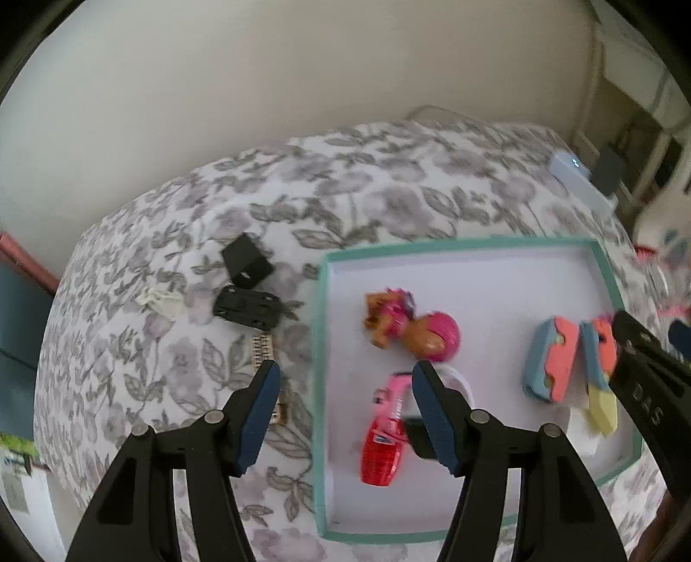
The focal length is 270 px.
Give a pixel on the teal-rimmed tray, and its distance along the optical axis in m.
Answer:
(321,363), 0.196 m

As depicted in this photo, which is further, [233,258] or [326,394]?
[233,258]

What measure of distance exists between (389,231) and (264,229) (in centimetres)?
14.9

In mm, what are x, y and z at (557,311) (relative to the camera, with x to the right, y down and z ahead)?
(202, 14, 191)

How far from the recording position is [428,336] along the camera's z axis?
17.0cm

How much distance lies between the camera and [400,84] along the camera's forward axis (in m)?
0.329

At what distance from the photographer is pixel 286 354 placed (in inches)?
9.11

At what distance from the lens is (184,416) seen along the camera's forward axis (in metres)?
0.219

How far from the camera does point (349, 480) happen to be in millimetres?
172

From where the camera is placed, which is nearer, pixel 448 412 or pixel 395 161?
pixel 448 412

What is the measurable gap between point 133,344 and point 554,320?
0.478m

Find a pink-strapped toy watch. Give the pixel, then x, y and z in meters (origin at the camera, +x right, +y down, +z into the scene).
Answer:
(391, 404), at (0.032, 0.074, 0.168)

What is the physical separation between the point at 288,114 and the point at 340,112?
0.091 metres

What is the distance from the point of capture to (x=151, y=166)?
427 millimetres

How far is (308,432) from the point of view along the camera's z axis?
0.646 feet

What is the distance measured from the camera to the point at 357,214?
283 mm

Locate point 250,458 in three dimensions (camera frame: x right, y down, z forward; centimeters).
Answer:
(-3.0, 5.1, 6.8)

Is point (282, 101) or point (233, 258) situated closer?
point (233, 258)

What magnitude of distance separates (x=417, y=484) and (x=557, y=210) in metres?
0.339
